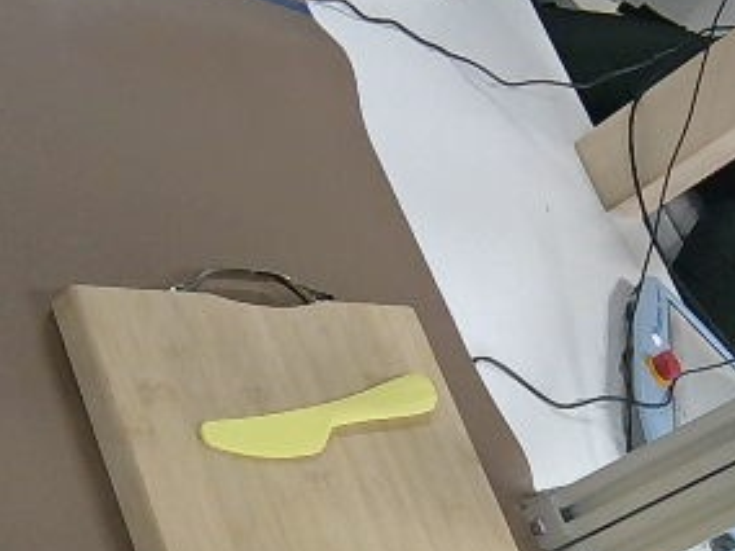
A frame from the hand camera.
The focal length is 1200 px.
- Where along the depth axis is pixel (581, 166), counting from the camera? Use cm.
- 135.5 centimetres
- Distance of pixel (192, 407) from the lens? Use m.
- 0.518 metres
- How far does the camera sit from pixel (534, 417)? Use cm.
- 98.5 centimetres
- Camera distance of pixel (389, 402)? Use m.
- 0.614 metres
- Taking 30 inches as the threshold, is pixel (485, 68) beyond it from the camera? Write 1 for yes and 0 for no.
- 1
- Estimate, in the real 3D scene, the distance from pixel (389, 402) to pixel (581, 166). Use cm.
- 79.9 centimetres
